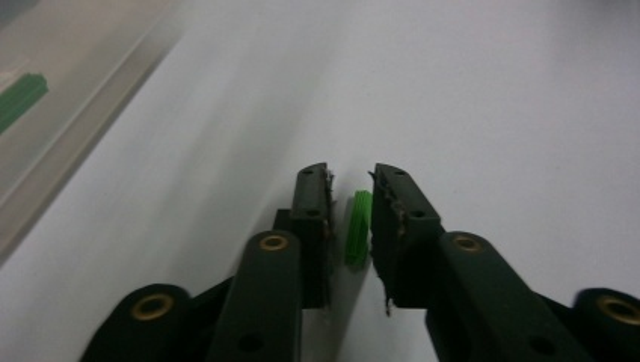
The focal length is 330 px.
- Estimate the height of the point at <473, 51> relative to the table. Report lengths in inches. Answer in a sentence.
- It's 0.0in up.
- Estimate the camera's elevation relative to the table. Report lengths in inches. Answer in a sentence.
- It's 4.3in up.
